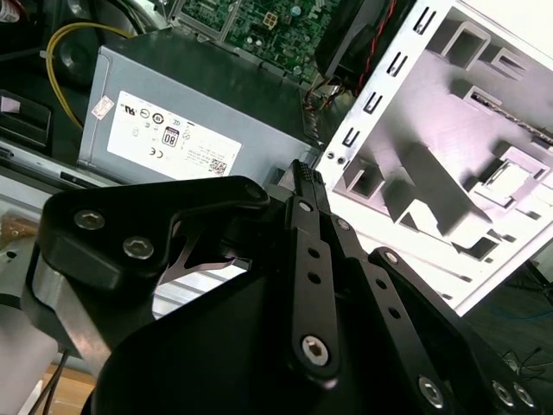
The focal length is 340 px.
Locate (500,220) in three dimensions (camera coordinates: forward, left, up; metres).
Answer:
(0.419, -0.279, -0.018)

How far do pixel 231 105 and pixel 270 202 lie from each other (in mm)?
102

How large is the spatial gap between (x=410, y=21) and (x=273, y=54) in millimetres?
176

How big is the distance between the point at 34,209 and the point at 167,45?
0.33 m

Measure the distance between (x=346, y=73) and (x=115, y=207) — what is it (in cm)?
15.3

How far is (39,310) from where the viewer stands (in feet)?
0.27

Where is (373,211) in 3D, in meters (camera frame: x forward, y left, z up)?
(0.425, -0.122, -0.007)

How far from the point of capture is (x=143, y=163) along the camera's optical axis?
0.22 meters

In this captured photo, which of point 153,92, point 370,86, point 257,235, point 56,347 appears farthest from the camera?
point 56,347

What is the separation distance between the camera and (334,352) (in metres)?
0.07

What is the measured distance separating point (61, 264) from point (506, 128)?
41.5 cm

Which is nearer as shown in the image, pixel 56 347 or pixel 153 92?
pixel 153 92

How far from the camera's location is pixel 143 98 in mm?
201

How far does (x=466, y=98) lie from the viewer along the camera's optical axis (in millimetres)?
318

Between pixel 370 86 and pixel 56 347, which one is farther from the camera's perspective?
pixel 56 347

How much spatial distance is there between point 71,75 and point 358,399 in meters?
0.39

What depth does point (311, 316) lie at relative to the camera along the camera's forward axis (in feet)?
0.23

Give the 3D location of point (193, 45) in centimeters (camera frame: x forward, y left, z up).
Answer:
(28.1, 6.8, 13.3)

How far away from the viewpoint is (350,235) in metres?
0.12

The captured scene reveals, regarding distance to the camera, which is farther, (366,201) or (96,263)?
(366,201)

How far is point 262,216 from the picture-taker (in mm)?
118

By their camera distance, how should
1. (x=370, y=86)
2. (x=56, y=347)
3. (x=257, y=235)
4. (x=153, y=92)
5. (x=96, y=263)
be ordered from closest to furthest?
(x=96, y=263) < (x=257, y=235) < (x=370, y=86) < (x=153, y=92) < (x=56, y=347)

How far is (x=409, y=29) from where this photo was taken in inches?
6.43
